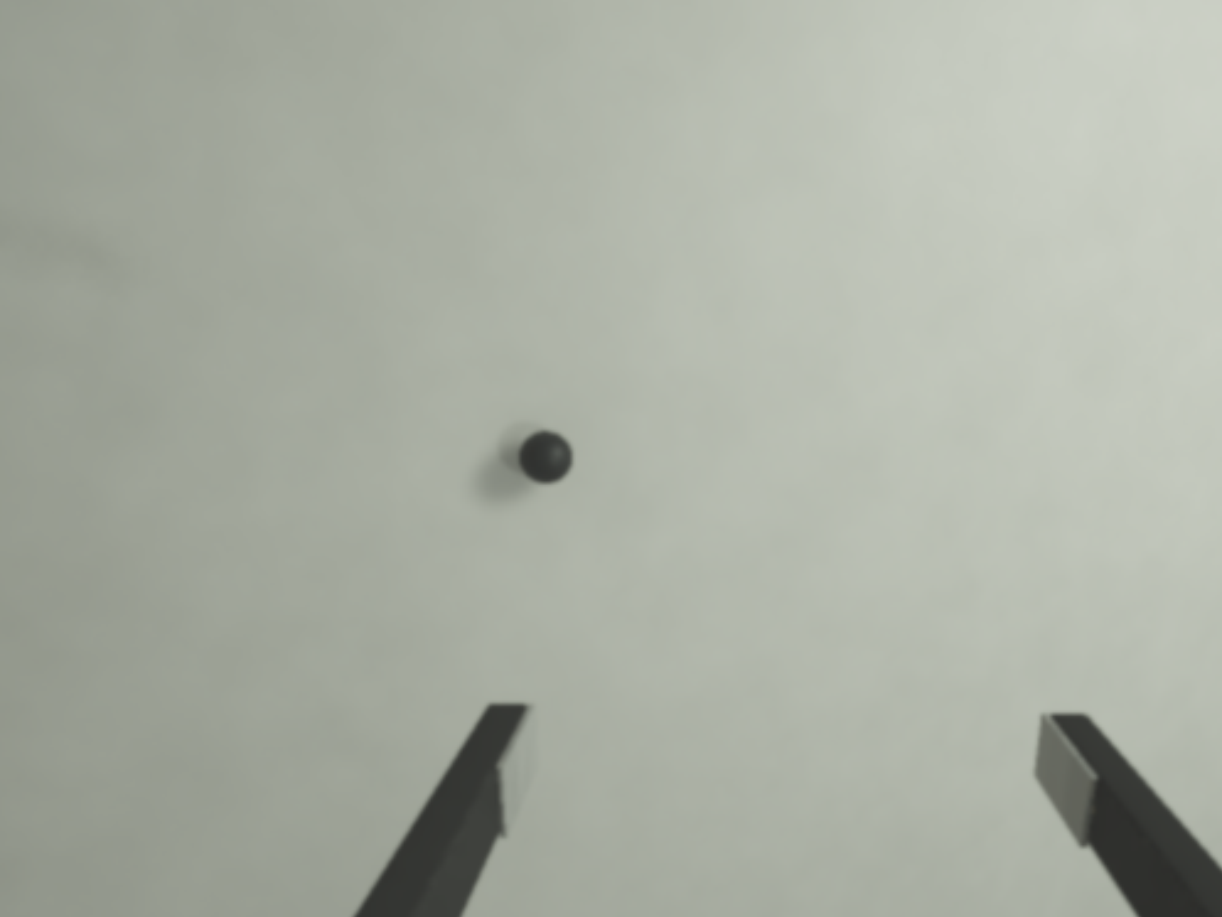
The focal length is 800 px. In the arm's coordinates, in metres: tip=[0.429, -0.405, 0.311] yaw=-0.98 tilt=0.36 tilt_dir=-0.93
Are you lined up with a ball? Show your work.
Ball: pixel (544, 458)
Going straight down, the gripper lands at: (548, 466)
Gap right in the picture ≈ -0.002 m
Gap up in the picture ≈ 0.004 m
Picture right, in the arm's axes = (cos(yaw), sin(yaw)) = (cos(-0.98), sin(-0.98)) = (0.557, -0.830)
Picture up, in the arm's axes = (-sin(yaw), cos(yaw)) = (0.830, 0.557)
Move = gap right × picture right + gap up × picture up = -0.002 × (0.557, -0.830) + 0.004 × (0.830, 0.557) = (0.002, 0.004) m
New position = tip + move = (0.429, -0.405) + (0.002, 0.004) = (0.431, -0.401) m
Distance to move = √(0.002² + 0.004²) = 0.004 m
Lined up (within 0.02 m)? 0.004 < 0.02, so yes
